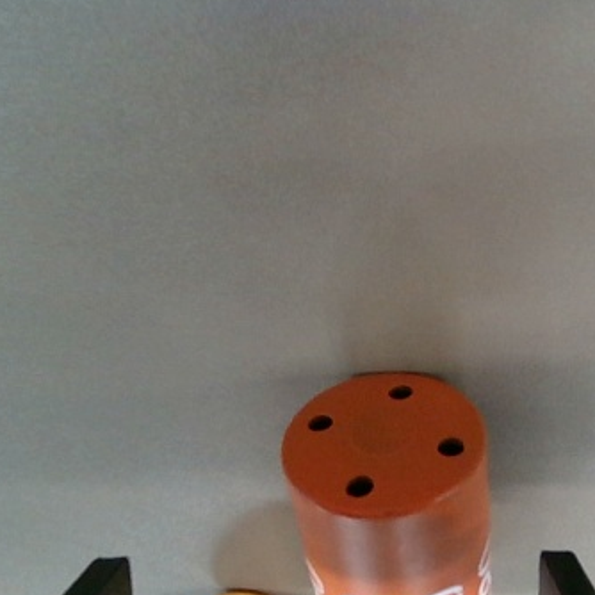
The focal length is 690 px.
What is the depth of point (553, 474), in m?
0.18
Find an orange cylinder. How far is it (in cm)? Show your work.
Position in the image: (387, 451)
Endpoints: (306, 552), (487, 541)
Span in pixels = √((487 - 306)² + (552 - 541)²) = 181 px
Real span ≈ 4.1 cm
Depth = focal length × real span / span in pixels = 690 × 4.1 / 181 = 15.6 cm
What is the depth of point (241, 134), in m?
0.14
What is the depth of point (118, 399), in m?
0.18
